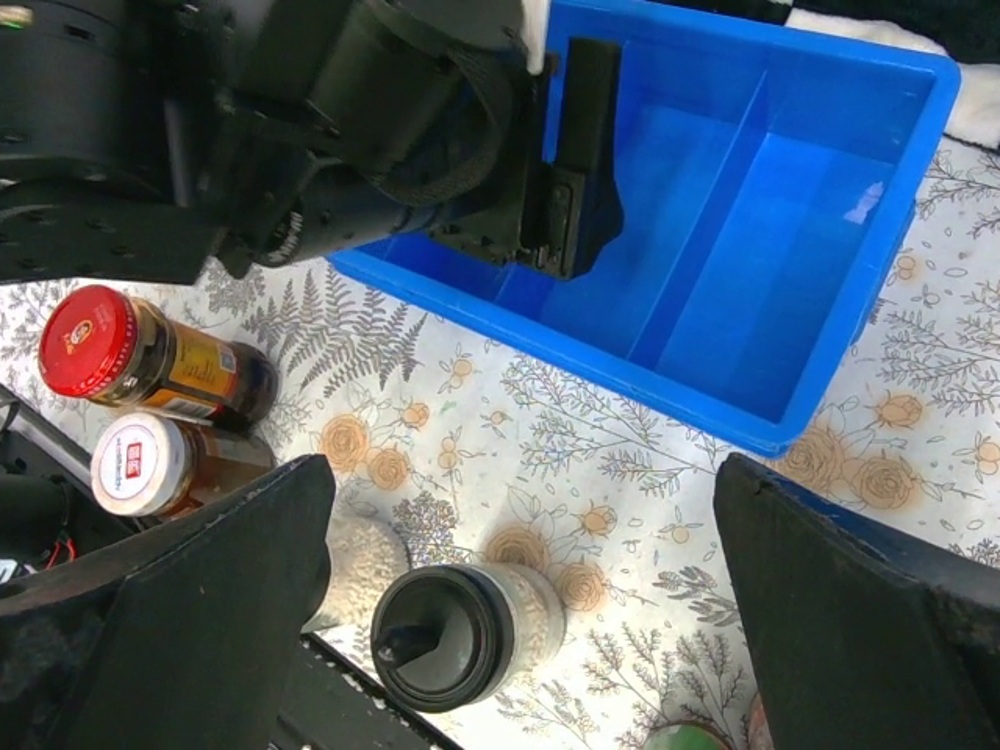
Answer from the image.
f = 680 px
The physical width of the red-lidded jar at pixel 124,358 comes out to 2.2 in.
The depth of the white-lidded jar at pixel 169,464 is 15.2 in.
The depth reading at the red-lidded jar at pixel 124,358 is 14.5 in.
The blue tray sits 15.5 in from the camera.
